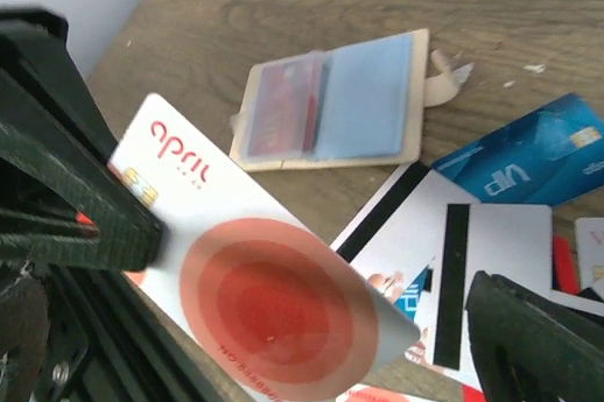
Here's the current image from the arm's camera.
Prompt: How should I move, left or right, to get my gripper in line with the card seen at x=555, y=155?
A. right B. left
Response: A

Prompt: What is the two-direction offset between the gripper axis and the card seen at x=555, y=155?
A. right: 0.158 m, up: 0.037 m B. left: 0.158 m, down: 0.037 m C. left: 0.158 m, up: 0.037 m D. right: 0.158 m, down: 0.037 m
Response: D

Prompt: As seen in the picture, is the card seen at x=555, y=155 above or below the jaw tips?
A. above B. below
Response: A

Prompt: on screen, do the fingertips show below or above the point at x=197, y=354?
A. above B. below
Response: A

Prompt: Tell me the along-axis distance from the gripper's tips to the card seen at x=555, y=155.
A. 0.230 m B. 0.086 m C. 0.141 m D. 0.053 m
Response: C

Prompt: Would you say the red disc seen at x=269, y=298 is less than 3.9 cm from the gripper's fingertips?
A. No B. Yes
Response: B

